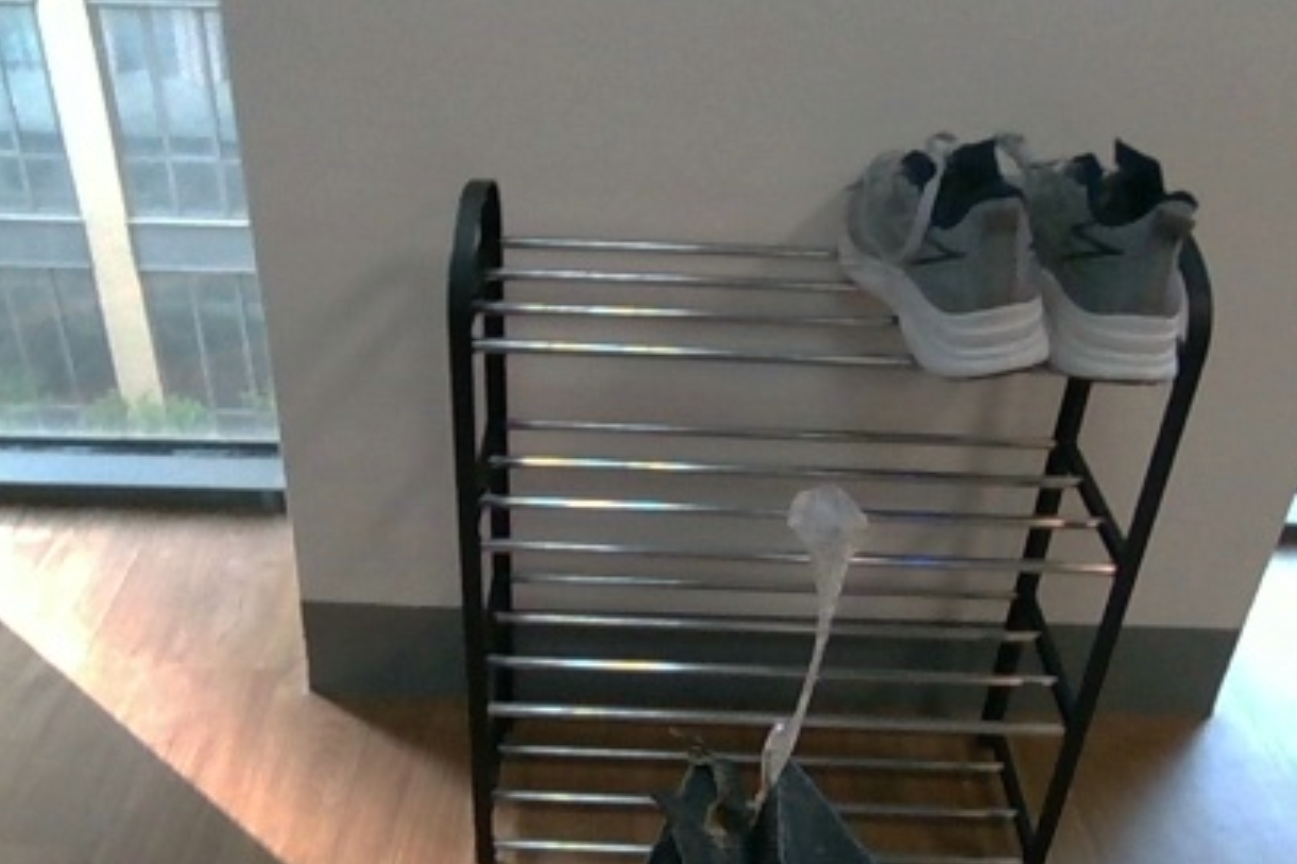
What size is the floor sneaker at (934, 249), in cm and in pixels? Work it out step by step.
Actual span ≈ 14.3 cm
Endpoints: (918, 150), (955, 373)
Span in pixels = √((955 − 918)² + (373 − 150)²) = 226 px
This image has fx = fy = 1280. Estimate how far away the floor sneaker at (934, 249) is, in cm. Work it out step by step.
Distance from the camera = focal length × actual span / span in pixels = 1280 × 14.3 / 226 = 81.0 cm
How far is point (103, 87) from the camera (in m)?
1.319
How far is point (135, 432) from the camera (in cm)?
157.4
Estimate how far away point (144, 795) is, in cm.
110.3
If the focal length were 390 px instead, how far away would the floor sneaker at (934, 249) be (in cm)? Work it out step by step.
Distance from the camera = focal length × actual span / span in pixels = 390 × 14.3 / 226 = 24.7 cm
